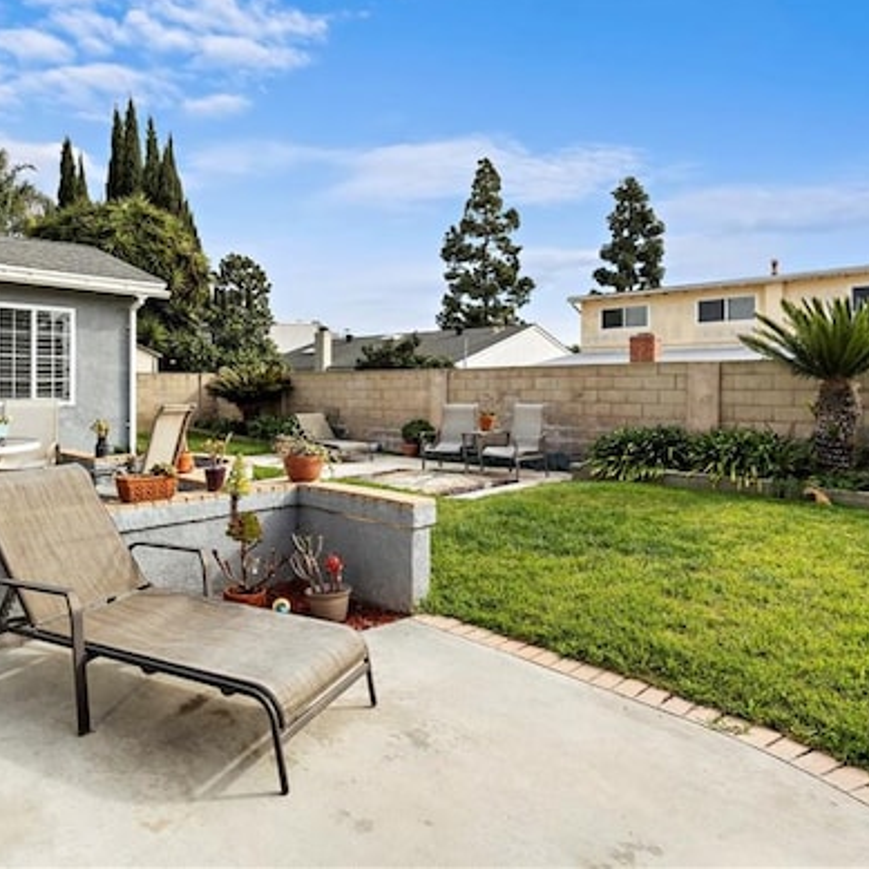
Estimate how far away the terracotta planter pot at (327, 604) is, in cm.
441.8
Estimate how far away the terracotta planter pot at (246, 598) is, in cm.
448.4
